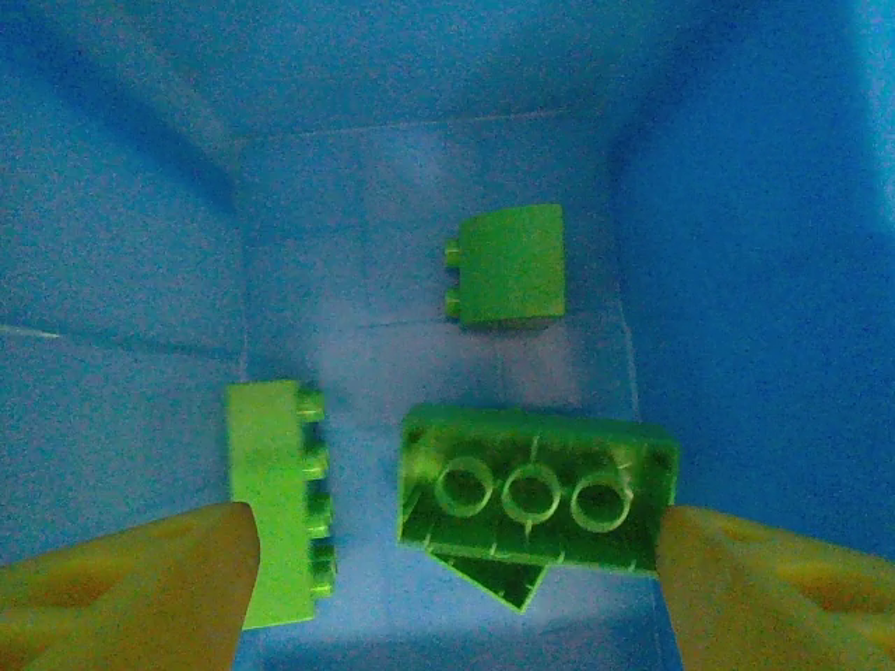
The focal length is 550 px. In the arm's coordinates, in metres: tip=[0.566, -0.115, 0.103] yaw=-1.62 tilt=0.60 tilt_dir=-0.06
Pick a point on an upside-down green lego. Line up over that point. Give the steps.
Upside-down green lego: pixel (539, 489)
Spot straight below the gripper: (454, 499)
Error right in the image ≈ 0.021 m
Error up in the image ≈ 0.002 m
Image right, in the arm's axes = (cos(yaw), sin(yaw)) = (cos(-1.62), sin(-1.62)) = (-0.049, -0.999)
Image up, in the arm's axes = (-sin(yaw), cos(yaw)) = (0.999, -0.049)
Move = error right × image right + error up × image up = 0.021 × (-0.049, -0.999) + 0.002 × (0.999, -0.049) = (0.001, -0.021) m
Goal = tip + move = (0.566, -0.115) + (0.001, -0.021) = (0.567, -0.136) m
Length of the move = √(0.001² + (-0.021)²) = 0.021 m
Lined up to begin with (within 0.02 m)? 0.021 ≥ 0.02, so no
